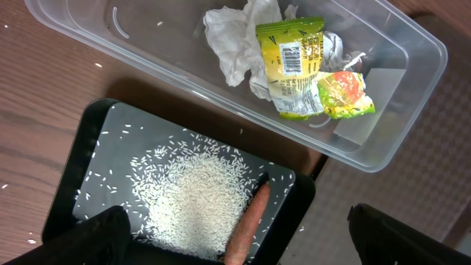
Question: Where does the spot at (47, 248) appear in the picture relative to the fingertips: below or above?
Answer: below

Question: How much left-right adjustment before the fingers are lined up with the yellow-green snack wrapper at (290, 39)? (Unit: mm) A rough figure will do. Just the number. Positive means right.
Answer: +46

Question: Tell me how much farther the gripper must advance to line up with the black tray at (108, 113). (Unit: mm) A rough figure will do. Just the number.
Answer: 177

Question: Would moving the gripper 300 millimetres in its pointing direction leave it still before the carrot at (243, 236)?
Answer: no

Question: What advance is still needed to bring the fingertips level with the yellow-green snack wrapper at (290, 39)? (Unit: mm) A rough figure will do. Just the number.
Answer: 147

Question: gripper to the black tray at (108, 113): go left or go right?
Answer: left

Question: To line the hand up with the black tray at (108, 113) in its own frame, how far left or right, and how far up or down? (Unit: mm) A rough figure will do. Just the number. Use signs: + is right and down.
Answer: [-143, +25]

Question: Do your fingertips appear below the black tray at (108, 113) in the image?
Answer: yes

